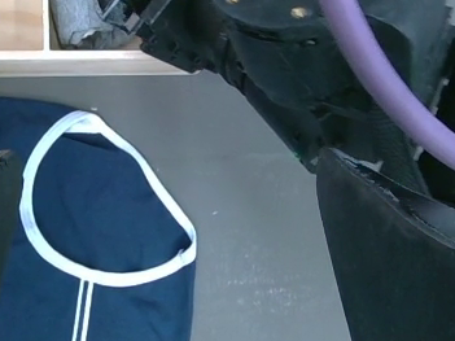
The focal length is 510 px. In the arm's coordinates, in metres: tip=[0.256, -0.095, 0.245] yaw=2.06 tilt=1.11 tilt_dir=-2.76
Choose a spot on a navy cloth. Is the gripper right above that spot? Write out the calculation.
Navy cloth: at (100, 213)
Going straight down, the gripper lands at: (105, 194)
Gap right in the picture ≈ -0.003 m
Gap up in the picture ≈ -0.013 m
Picture right, in the arm's axes = (cos(yaw), sin(yaw)) = (cos(2.06), sin(2.06)) = (-0.470, 0.883)
Picture up, in the arm's axes = (-sin(yaw), cos(yaw)) = (-0.883, -0.470)
Move = gap right * picture right + gap up * picture up = -0.003 * (-0.470, 0.883) + (-0.013) * (-0.883, -0.470) = (0.013, 0.003) m
Target = tip + move = (0.256, -0.095) + (0.013, 0.003) = (0.269, -0.092) m
Length of the move = sqrt(0.013^2 + 0.003^2) = 0.013 m
Lined up (within 0.02 m)? 0.013 < 0.02, so yes
